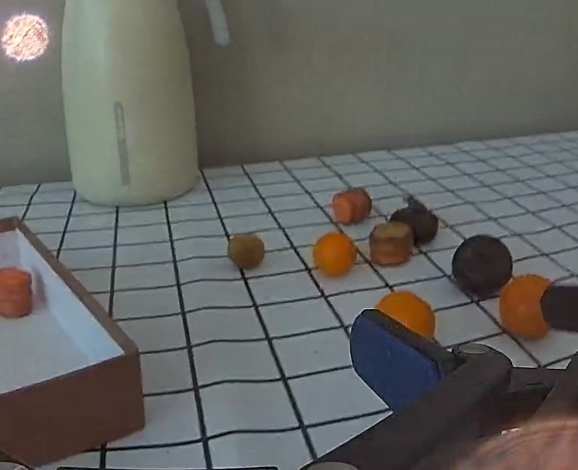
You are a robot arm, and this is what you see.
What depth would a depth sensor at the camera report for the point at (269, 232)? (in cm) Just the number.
48.4

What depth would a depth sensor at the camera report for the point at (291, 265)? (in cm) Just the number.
42.4

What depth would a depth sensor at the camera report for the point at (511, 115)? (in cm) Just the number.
77.1

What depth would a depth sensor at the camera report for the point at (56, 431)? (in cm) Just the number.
22.4

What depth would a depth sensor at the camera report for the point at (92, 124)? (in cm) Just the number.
50.2

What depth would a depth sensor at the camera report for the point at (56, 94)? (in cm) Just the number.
60.7

